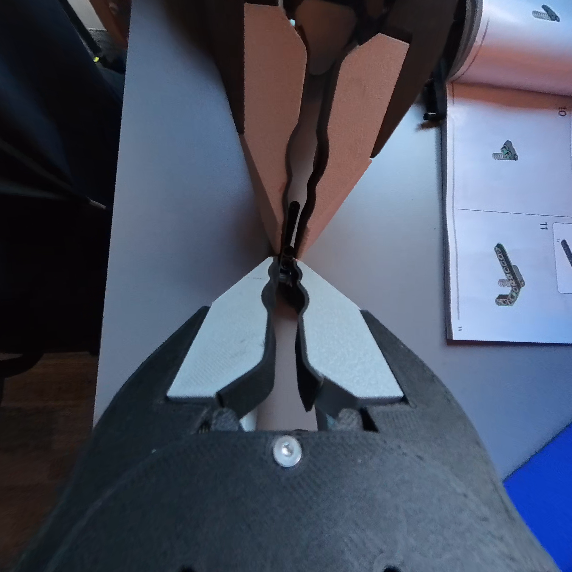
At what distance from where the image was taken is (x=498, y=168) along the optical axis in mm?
185

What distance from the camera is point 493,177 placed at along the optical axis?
0.184 m

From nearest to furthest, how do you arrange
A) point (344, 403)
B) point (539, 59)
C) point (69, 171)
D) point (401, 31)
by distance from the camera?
point (344, 403), point (401, 31), point (539, 59), point (69, 171)

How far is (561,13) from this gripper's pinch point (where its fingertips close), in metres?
0.261

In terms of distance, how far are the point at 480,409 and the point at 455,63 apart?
24.9cm

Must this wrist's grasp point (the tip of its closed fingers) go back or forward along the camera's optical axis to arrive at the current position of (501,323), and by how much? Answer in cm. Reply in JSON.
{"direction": "forward", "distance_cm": 2.0}

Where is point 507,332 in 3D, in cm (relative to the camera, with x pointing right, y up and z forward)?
(15.9, -3.3, 17.2)

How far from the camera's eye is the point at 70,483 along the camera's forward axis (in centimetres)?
4.8

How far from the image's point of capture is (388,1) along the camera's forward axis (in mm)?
90

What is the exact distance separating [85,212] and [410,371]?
0.329m

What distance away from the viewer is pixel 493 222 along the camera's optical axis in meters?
0.181

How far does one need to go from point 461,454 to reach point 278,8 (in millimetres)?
149

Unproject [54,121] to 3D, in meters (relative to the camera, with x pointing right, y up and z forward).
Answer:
(-0.205, 0.146, 0.212)

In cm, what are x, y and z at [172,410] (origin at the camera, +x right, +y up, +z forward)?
(-2.9, -3.2, 6.1)

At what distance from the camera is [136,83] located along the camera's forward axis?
0.570 ft

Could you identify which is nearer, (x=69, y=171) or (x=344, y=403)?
(x=344, y=403)

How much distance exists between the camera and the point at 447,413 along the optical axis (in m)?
0.061

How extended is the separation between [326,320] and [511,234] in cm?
18.7

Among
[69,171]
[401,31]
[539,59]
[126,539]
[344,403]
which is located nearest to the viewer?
[126,539]

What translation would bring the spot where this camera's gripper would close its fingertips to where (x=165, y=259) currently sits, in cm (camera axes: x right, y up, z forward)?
(-8.1, 0.4, 1.1)

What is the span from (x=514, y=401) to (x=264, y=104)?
0.243 metres

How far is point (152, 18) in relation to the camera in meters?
0.179

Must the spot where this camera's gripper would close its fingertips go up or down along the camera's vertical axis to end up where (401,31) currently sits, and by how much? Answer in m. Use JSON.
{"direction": "up", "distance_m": 0.083}

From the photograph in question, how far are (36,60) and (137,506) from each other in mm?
312

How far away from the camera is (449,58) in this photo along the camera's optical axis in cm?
18.3

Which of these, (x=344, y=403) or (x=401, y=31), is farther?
(x=401, y=31)
